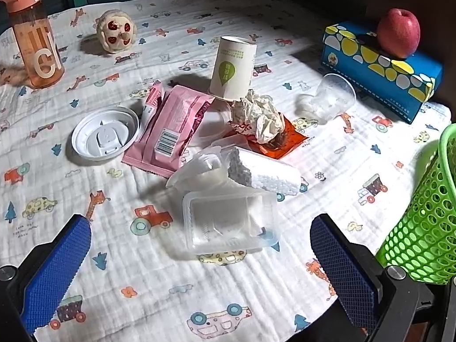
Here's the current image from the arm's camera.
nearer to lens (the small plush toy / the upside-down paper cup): The upside-down paper cup
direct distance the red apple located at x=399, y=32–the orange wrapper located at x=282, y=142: 28.2 cm
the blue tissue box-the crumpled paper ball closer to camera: The crumpled paper ball
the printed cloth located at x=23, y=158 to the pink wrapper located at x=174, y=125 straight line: 23.0 cm
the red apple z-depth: 32.1 cm
